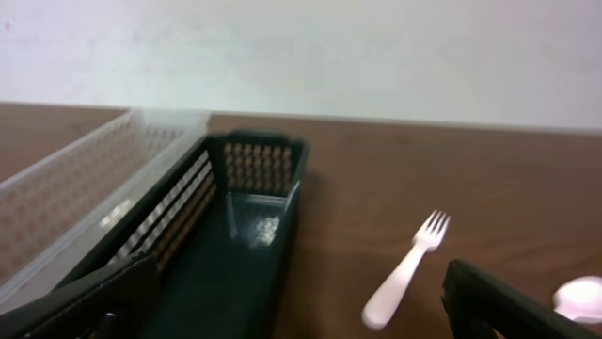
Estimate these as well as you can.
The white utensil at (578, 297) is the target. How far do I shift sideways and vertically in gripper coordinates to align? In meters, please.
0.243 m to the right, 0.141 m down

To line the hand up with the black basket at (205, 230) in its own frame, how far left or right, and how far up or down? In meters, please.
0.106 m to the left, 0.135 m down

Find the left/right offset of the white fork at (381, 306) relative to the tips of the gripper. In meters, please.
0.071 m to the right

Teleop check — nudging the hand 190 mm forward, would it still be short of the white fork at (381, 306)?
nope

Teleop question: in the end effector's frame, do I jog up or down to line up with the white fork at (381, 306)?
down

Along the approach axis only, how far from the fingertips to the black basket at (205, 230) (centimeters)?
21.0 cm

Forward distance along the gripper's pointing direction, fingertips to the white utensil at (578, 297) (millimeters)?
124 mm

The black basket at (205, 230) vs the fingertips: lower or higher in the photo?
higher

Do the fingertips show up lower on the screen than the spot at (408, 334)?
nope

